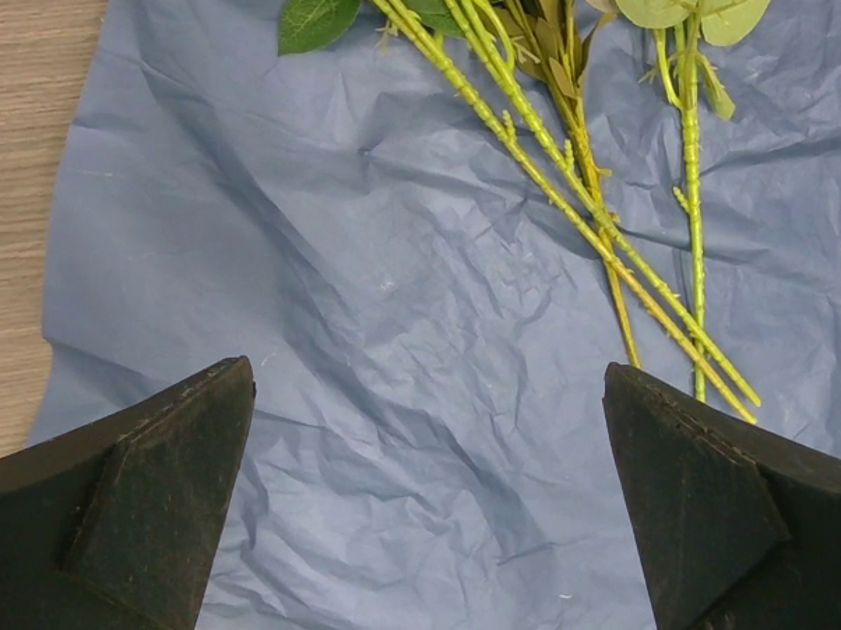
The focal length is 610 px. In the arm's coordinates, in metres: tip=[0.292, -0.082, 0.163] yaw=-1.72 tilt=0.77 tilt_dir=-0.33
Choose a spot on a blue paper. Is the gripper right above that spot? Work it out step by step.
Blue paper: pixel (303, 225)
Spot straight below the gripper: (377, 298)
Offset right in the image ≈ -0.033 m
Offset up in the image ≈ 0.034 m
Image right, in the arm's axes = (cos(yaw), sin(yaw)) = (cos(-1.72), sin(-1.72)) = (-0.149, -0.989)
Image up, in the arm's axes = (-sin(yaw), cos(yaw)) = (0.989, -0.149)
Move = offset right × image right + offset up × image up = -0.033 × (-0.149, -0.989) + 0.034 × (0.989, -0.149) = (0.039, 0.028) m
Goal = tip + move = (0.292, -0.082) + (0.039, 0.028) = (0.331, -0.054) m
Distance to move = √(0.039² + 0.028²) = 0.048 m
Lined up (within 0.02 m)? 0.048 ≥ 0.02, so no
